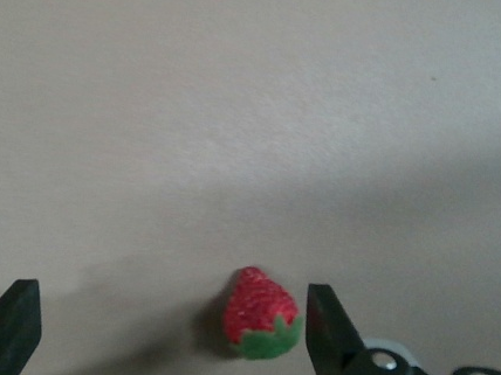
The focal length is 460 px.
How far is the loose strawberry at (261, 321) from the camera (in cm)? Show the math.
Real size ≈ 3.2 cm
Edge pixels: (246, 358), (277, 283)
Apparent size = √((277 - 246)² + (358 - 283)²) = 81 px
Depth = focal length · real size / apparent size = 460 · 3.2 / 81 = 18.2 cm
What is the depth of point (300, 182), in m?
0.222
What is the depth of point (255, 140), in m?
0.220
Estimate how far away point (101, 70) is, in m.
0.208
